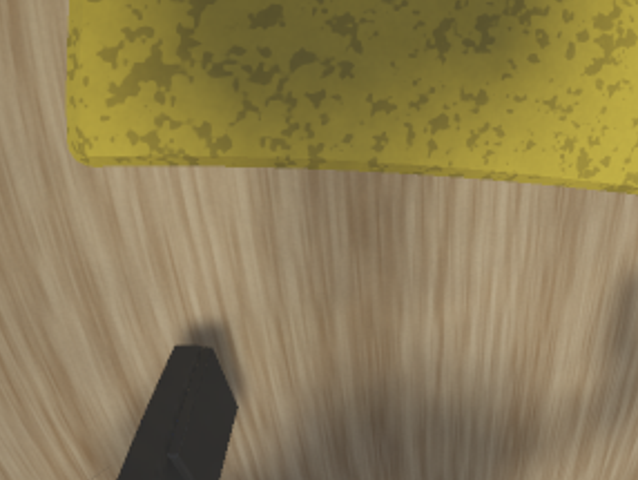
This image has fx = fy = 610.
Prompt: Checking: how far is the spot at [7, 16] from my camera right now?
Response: I'd say 9.1 centimetres.

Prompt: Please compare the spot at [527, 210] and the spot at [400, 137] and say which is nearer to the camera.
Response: The nearer one is the spot at [400, 137].

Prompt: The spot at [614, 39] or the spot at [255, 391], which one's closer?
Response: The nearer one is the spot at [614, 39].

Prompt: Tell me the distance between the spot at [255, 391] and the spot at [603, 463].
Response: About 12.6 centimetres.

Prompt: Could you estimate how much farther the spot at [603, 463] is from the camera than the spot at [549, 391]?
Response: The gap is 2.4 centimetres.

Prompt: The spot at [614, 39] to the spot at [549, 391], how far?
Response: It's about 11.4 centimetres.

